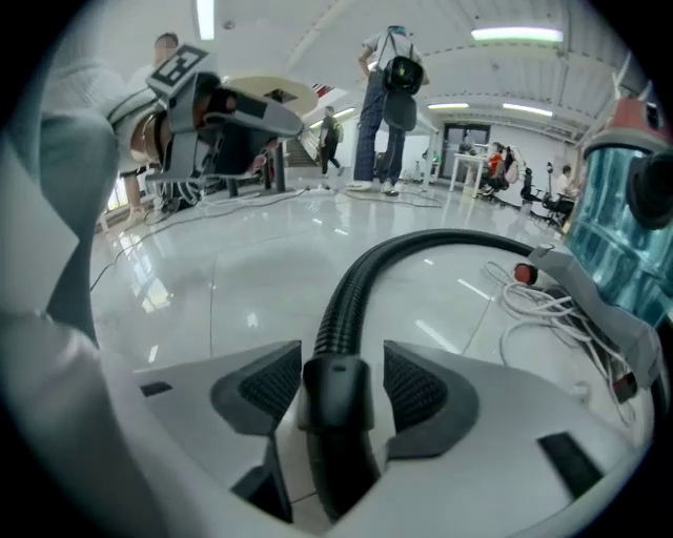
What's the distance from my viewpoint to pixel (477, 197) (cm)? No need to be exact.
259 cm

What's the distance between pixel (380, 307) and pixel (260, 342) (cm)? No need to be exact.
15 cm

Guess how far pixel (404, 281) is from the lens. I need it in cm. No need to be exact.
24 cm

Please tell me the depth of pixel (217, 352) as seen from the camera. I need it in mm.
133 mm

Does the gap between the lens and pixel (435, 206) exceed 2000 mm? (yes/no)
No

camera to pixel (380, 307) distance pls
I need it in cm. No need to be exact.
20 cm

